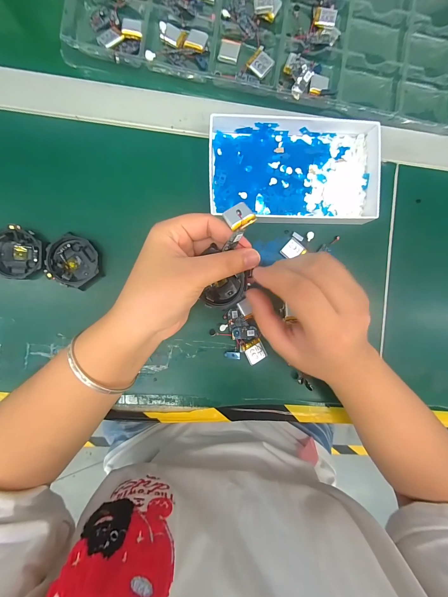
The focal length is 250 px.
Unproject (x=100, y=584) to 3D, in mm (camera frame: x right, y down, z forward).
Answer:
(-75, 173, 153)

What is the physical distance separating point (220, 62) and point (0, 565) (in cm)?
45.9

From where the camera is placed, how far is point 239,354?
269mm

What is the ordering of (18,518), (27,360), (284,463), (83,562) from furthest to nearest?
(284,463), (27,360), (18,518), (83,562)

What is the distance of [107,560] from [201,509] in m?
0.086

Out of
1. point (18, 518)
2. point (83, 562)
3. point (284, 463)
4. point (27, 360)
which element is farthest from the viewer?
point (284, 463)

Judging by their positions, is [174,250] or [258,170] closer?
[174,250]

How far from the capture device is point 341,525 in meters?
0.215

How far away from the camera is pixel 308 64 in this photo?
0.275 m

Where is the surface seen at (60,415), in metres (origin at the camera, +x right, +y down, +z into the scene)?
(-0.126, 0.090, 0.195)

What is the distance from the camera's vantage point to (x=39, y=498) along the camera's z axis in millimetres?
206

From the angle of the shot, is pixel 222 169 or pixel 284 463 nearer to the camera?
pixel 222 169

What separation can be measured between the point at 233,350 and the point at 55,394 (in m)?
0.162

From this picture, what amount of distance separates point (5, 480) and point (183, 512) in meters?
0.139

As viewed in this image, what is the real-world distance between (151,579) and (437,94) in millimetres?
532

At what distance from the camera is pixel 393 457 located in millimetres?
241

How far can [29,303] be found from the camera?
254 millimetres

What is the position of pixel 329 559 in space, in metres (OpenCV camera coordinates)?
(0.078, 0.191, 0.186)

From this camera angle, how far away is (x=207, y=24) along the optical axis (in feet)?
0.883

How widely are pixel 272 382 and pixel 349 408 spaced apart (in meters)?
0.077

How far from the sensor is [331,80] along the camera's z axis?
0.284 metres

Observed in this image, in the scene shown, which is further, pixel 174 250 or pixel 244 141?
pixel 244 141

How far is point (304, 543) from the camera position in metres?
0.196
